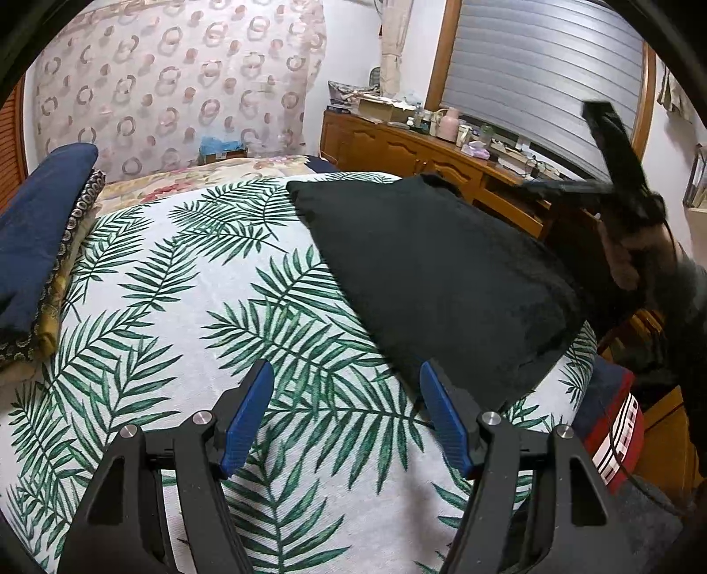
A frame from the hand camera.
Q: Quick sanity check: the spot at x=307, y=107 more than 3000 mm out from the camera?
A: no
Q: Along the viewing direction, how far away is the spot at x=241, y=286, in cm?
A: 22.1 cm
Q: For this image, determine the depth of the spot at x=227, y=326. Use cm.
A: 18.8 cm
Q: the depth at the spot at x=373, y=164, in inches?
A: 67.8 in
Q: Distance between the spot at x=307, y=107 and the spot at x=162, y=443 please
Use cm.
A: 238.8 cm
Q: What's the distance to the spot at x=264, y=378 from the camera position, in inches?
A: 4.2 in
